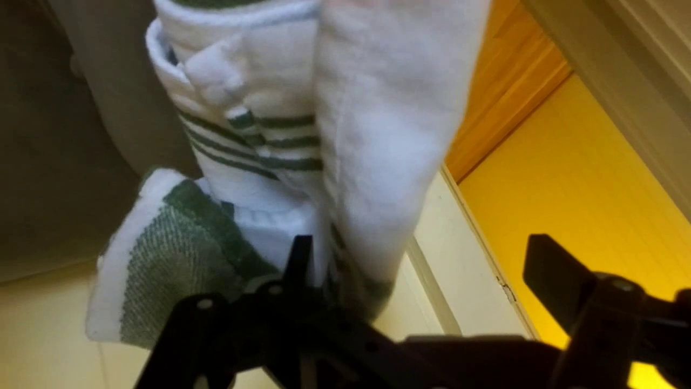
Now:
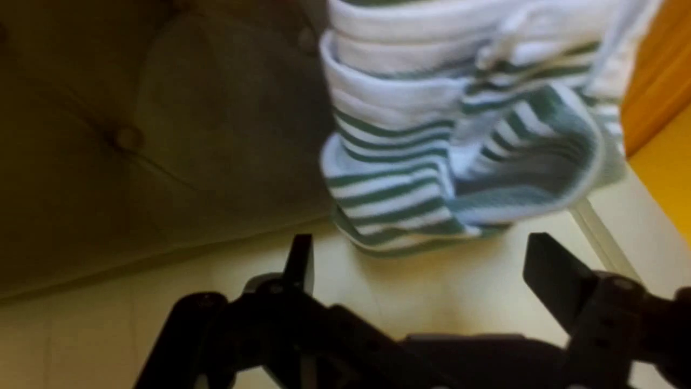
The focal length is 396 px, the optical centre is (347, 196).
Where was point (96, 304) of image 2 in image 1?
out of view
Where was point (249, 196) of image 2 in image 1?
[19, 238]
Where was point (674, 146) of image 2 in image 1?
[519, 149]
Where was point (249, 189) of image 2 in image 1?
[18, 229]
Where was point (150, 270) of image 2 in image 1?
out of view
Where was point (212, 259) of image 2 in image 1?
out of view
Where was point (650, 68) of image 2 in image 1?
[500, 81]
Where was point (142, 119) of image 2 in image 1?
out of view
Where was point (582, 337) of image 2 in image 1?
on the gripper
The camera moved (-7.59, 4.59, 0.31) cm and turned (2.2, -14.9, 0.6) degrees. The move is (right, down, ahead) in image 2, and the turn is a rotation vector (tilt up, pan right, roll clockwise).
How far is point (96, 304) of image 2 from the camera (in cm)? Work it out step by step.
Match in image 1: out of view, so can't triangulate
Depth ~ 40.3 cm
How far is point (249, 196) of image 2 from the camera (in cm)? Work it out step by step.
Match in image 1: (19, 238)
Lens distortion: small
Corrected for the turn = (19, 238) rotated by (-2.2, 14.9, -0.6) degrees = (164, 248)
Parallax in x = 164 - 249 = -85 px
Pixels from centre = 164 - 347 = -183 px
Depth = (focal length * move right - pixels from centre * move ahead) / parallax = (396 * (-7.59) - (-183) * 0.31) / (-85) = (-3005.64 - (-56.73)) / (-85) = -2948.91 / (-85) = 34.7 cm
